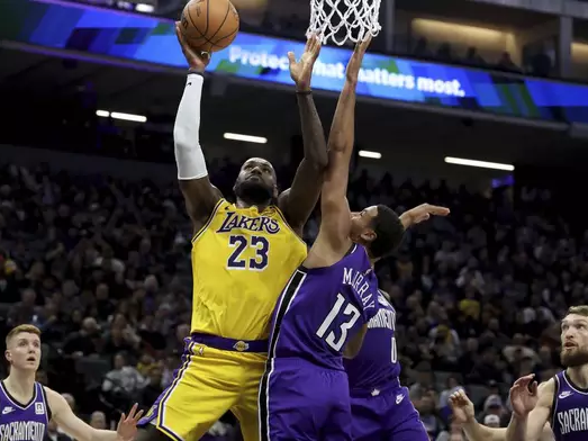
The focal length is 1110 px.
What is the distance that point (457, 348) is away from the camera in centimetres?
1580

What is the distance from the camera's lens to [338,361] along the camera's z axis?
209 inches

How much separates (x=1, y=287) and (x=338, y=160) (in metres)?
9.01

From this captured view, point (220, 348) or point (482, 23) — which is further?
point (482, 23)

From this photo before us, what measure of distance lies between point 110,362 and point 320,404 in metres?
7.94

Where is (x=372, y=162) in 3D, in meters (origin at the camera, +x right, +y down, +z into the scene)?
(1.68, -1.24, 23.67)

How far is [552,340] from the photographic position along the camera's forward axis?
16.9 m

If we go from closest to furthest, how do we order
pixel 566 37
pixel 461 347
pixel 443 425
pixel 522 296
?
1. pixel 443 425
2. pixel 461 347
3. pixel 522 296
4. pixel 566 37

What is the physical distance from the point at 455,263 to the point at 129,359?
7631 millimetres

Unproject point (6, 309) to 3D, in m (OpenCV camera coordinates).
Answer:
(-3.45, 1.07, 13.29)

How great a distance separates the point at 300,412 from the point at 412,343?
10.4m

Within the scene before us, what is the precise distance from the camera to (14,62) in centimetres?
1797

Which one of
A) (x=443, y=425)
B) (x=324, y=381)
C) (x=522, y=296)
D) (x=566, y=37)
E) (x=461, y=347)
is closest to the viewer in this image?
(x=324, y=381)

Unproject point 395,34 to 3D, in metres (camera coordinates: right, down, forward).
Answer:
(2.06, -3.78, 22.54)

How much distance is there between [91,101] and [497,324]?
8267mm

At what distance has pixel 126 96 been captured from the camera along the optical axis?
19827 millimetres

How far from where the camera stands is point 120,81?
62.0 ft

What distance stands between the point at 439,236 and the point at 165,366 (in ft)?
28.2

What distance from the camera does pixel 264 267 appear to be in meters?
5.37

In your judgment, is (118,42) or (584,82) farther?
(584,82)

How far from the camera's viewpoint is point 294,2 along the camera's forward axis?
70.2 feet

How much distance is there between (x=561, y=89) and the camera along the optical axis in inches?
806

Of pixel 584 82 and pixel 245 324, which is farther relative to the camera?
pixel 584 82
